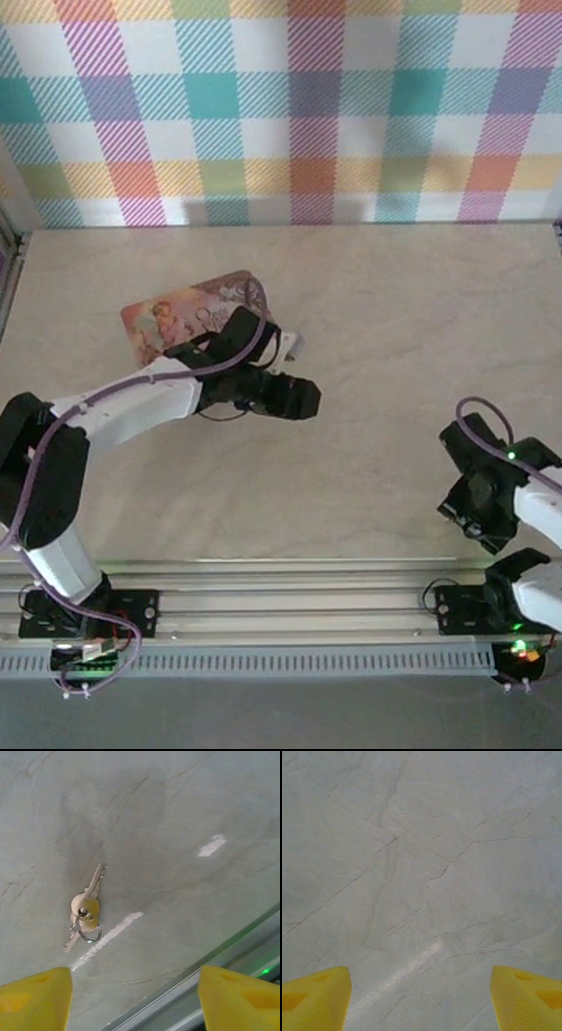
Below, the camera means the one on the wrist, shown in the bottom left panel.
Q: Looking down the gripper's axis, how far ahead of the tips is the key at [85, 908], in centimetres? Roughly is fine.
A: Around 3 centimetres
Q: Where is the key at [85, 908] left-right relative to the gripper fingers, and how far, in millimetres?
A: Left 24 millimetres
